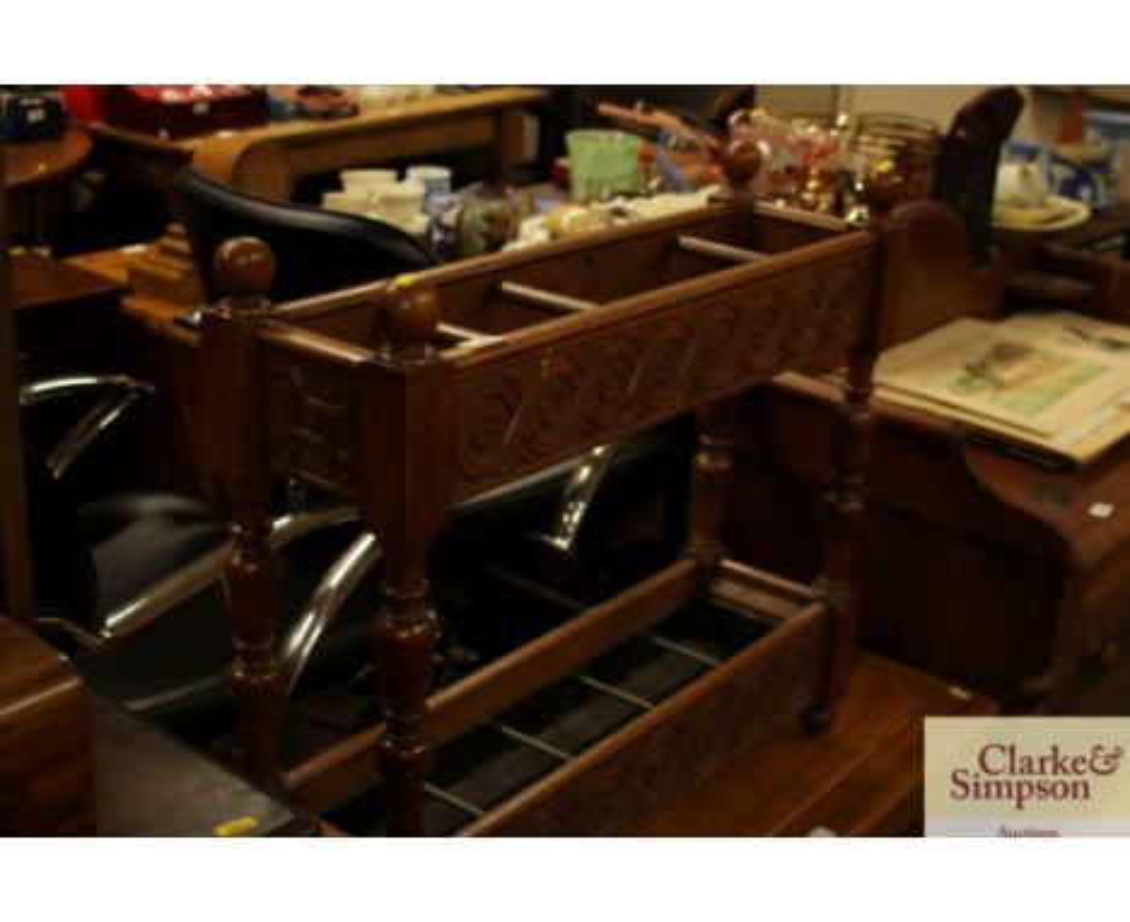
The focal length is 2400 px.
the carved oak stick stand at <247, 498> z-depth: 2.8 metres
